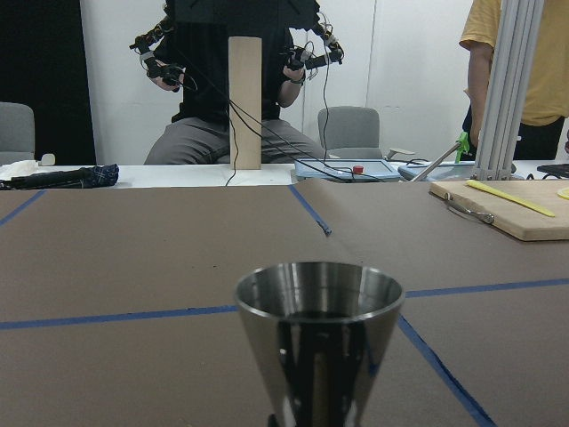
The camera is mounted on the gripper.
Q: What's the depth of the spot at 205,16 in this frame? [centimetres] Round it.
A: ~117 centimeters
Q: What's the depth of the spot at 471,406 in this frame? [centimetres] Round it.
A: ~25 centimeters
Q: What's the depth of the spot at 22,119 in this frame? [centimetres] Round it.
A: ~209 centimeters
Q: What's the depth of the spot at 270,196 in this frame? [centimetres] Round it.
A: ~67 centimeters
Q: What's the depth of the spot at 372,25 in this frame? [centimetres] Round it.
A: ~256 centimeters
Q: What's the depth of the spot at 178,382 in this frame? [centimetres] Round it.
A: ~26 centimeters
